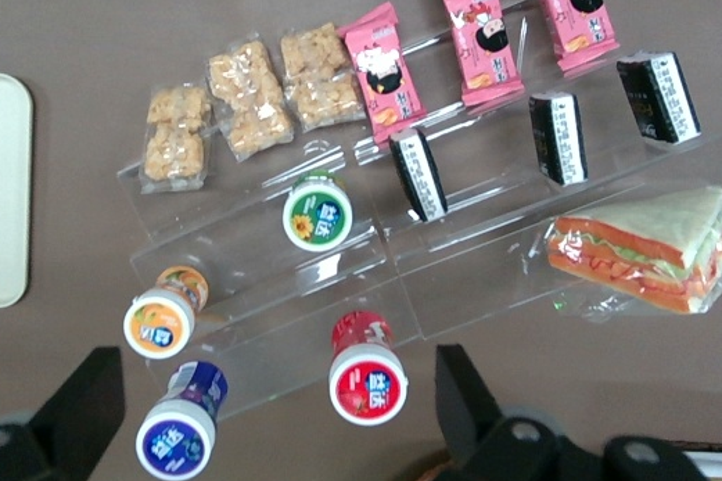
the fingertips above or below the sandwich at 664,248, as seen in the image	below
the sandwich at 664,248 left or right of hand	right
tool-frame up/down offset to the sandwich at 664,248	down 0.9 inches
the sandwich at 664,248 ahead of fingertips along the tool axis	7.4 inches
